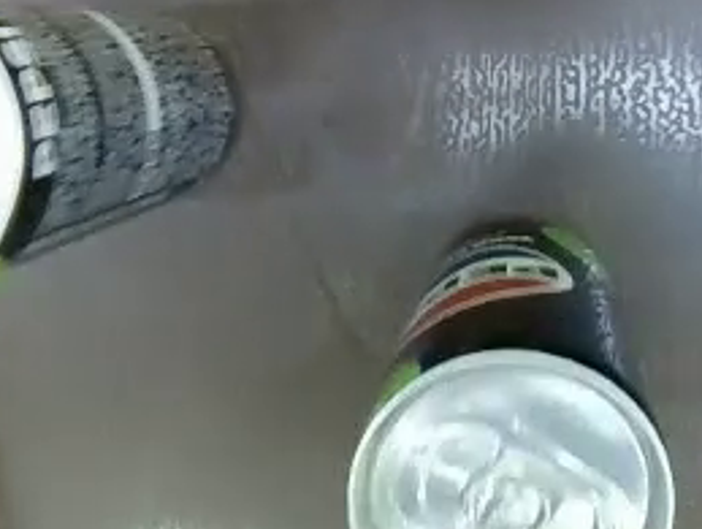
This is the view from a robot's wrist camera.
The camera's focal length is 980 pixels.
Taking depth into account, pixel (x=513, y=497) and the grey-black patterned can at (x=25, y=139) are 9.7 centimeters apart.
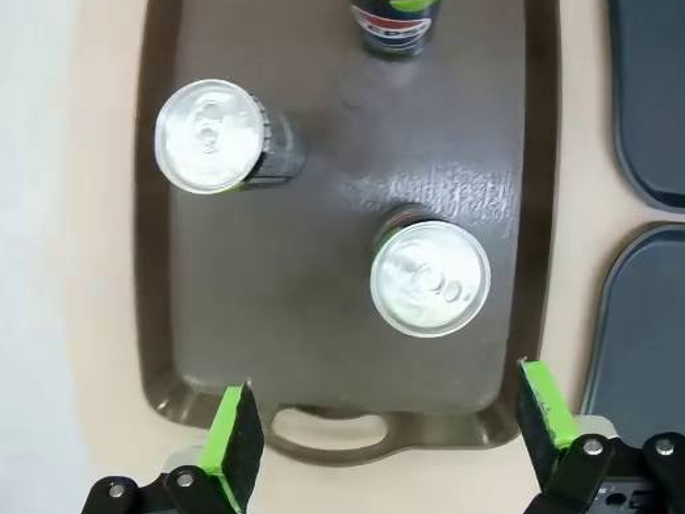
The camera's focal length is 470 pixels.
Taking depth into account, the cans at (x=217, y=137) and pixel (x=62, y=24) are 25.5 centimeters apart.
